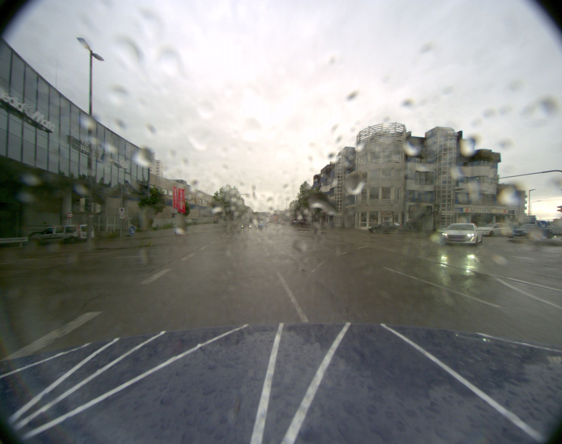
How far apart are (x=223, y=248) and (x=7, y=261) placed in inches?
370

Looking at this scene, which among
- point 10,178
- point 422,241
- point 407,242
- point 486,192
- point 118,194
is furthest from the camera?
point 486,192

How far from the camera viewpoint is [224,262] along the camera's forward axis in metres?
7.93

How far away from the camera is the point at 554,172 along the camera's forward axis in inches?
640

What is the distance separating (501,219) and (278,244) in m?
47.7

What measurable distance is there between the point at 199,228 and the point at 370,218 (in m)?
28.9

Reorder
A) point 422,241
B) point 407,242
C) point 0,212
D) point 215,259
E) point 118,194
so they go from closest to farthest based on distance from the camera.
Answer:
1. point 215,259
2. point 407,242
3. point 422,241
4. point 0,212
5. point 118,194

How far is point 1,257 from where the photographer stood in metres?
10.2

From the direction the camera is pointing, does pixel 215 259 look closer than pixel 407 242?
Yes

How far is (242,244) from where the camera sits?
14068 mm

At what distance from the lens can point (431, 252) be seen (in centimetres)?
1080

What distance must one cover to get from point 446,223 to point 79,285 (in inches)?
1693

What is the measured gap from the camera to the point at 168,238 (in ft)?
65.6

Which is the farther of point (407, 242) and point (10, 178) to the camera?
point (10, 178)

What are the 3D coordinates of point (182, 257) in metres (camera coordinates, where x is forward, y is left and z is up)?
(8.97, 4.53, -1.51)

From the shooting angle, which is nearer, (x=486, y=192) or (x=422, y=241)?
(x=422, y=241)

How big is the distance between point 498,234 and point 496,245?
39.8 ft

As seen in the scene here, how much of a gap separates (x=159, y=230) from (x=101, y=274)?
24.7 metres

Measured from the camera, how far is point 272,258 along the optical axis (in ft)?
28.8

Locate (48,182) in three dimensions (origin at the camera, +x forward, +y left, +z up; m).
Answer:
(19.87, 23.52, 4.25)

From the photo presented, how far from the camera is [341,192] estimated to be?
1740 inches

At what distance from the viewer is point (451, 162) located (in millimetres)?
35087

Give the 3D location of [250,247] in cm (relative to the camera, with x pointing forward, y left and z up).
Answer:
(1243, 196, -143)
